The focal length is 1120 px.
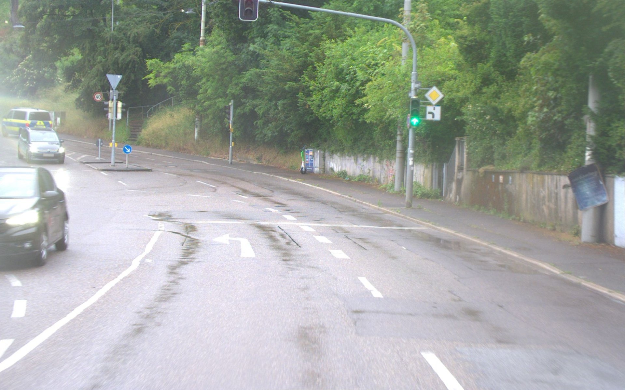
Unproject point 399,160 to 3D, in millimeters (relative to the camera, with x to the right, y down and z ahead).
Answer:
(3334, -1136, 41808)

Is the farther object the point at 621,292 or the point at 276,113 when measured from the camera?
the point at 276,113

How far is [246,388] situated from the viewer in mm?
8111

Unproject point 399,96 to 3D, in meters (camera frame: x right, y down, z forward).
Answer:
(3.10, -3.26, 38.60)

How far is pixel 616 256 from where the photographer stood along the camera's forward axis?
69.5 feet

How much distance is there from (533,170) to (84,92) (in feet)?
184

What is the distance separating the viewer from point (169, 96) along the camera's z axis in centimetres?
7780

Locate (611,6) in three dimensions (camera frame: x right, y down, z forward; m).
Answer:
(5.76, -3.51, 21.31)

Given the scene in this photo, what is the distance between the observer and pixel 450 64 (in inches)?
1447

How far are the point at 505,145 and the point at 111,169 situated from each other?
27.8 metres

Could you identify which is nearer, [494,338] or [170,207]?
[494,338]

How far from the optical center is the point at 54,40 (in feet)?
248

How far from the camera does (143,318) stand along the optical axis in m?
11.8

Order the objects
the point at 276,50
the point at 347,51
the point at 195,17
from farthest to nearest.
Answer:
the point at 195,17 > the point at 276,50 > the point at 347,51

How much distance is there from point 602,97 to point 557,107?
399cm

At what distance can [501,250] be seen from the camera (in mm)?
22265

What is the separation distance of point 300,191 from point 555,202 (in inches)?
720

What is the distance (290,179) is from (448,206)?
14472 mm

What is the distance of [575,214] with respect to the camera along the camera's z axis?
80.8 feet

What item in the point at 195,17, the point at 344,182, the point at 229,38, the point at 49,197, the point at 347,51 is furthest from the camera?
the point at 195,17

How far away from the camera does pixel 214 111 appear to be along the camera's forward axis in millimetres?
63869

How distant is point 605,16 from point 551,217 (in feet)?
24.3

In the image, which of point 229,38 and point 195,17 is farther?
point 195,17
